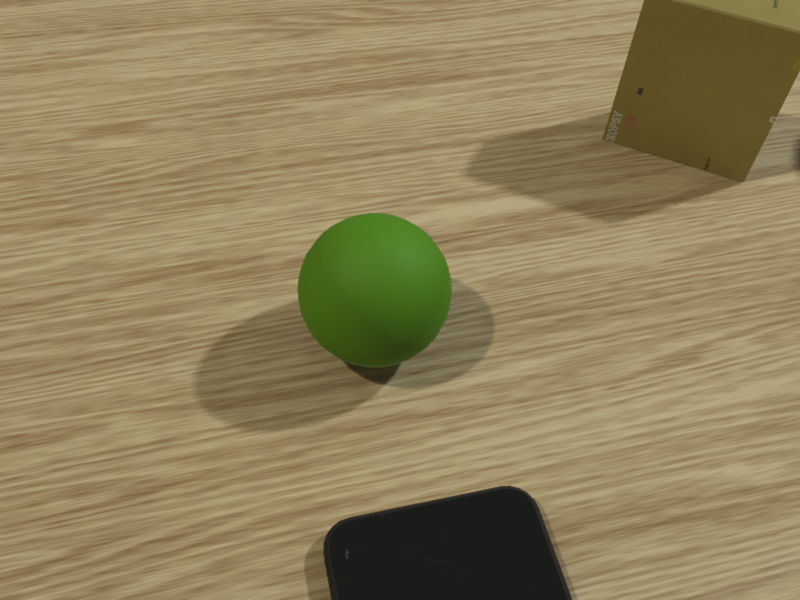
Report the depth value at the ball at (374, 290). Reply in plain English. It's 26.6 centimetres away.
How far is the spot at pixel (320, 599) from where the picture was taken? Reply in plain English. Roughly 25.1 centimetres from the viewpoint.
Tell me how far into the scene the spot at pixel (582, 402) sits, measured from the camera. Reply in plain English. Depth: 30.1 centimetres.
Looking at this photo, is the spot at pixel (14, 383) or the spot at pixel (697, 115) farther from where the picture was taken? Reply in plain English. It would be the spot at pixel (697, 115).
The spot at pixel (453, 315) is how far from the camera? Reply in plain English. About 32.4 centimetres.
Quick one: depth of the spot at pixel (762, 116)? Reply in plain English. The camera is 35.4 centimetres from the spot at pixel (762, 116).
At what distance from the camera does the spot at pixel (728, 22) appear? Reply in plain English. Maybe 33.1 centimetres.
